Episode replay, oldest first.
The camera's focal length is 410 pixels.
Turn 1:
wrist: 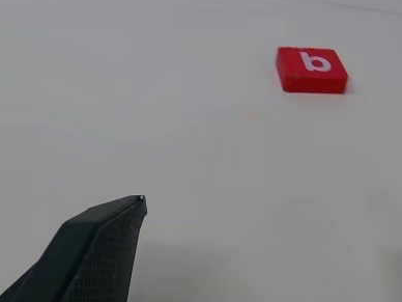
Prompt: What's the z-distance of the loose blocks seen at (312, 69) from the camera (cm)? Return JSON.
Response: {"value_cm": 19.4}

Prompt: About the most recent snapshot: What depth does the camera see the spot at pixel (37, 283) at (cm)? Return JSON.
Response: {"value_cm": 6.5}

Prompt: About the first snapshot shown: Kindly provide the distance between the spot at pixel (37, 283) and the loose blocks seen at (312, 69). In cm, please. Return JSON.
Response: {"value_cm": 16.2}

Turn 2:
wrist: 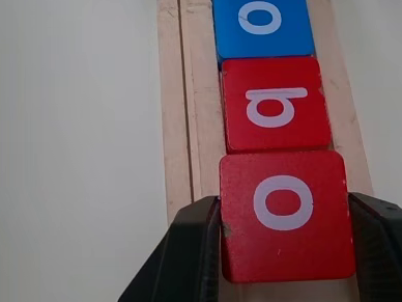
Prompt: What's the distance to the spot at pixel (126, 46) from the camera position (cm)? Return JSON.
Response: {"value_cm": 14.3}

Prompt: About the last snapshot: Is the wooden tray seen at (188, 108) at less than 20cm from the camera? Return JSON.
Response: {"value": true}

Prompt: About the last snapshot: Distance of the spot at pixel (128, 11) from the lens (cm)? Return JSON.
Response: {"value_cm": 14.8}

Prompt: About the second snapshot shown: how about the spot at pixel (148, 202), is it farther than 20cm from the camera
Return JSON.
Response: {"value": false}

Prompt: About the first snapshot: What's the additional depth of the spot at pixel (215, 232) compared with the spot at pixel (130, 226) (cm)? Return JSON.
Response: {"value_cm": 3.5}

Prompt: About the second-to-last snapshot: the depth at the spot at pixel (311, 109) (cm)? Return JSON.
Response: {"value_cm": 18.7}

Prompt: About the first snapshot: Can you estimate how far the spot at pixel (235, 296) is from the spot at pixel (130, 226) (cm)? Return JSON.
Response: {"value_cm": 3.9}

